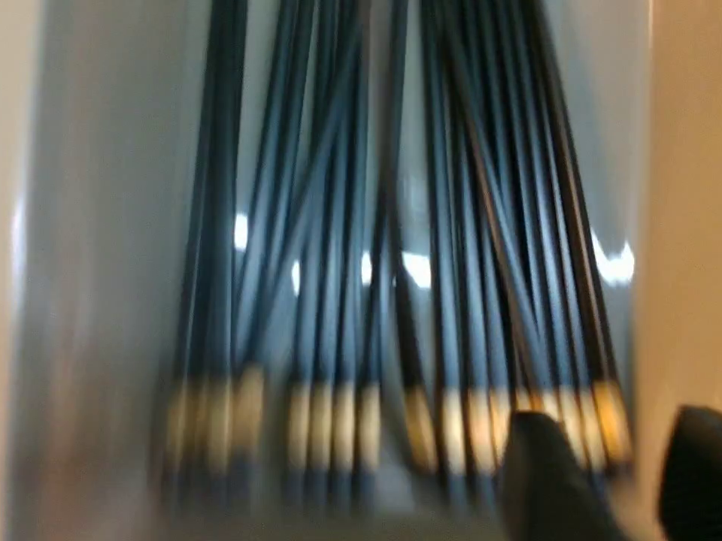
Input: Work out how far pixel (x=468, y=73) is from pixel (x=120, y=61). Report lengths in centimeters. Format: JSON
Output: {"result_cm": 12.2}
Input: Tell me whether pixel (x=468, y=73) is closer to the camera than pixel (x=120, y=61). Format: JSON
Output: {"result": false}
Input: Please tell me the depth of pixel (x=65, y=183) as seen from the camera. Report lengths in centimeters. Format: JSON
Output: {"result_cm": 16.2}
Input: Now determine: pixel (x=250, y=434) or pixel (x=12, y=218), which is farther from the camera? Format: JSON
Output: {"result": "pixel (x=250, y=434)"}
